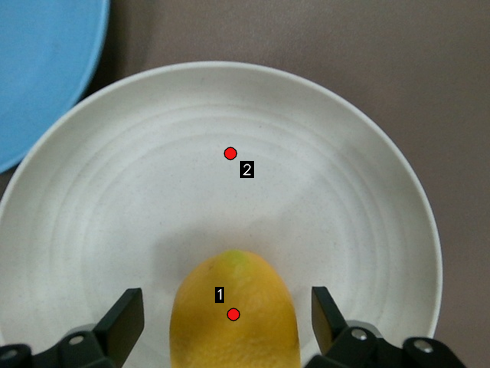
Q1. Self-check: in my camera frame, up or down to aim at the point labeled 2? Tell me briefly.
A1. Looks like up.

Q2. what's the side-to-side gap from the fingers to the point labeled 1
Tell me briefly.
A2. 0.5 centimeters right, more or less.

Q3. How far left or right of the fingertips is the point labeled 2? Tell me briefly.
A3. For the point labeled 2: 0.2 centimeters right.

